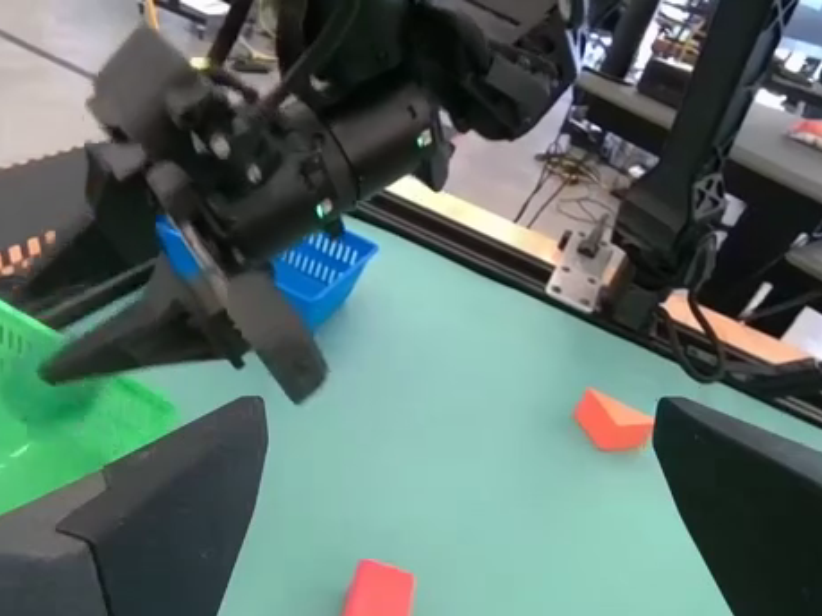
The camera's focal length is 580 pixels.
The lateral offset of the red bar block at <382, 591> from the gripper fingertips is 2 centimeters to the left.
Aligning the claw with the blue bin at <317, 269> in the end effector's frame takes 9 centimeters to the left and 7 centimeters down.
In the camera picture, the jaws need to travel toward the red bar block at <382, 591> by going down.
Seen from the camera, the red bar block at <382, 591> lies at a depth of 29 centimeters.
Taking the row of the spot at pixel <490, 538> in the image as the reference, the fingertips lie above it.
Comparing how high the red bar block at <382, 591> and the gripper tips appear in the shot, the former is lower.
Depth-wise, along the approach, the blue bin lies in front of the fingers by 41 centimeters.
